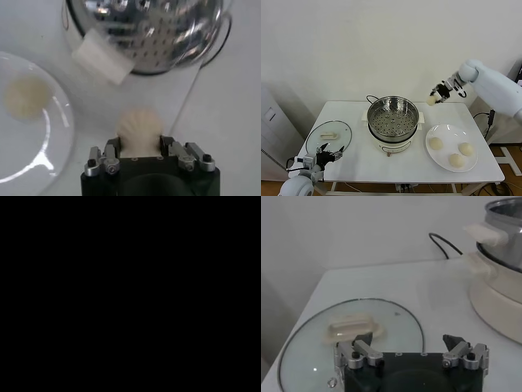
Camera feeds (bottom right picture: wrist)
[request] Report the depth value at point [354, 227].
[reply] 566mm
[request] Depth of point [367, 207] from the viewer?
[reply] 536mm
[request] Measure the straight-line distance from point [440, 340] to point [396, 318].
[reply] 110mm
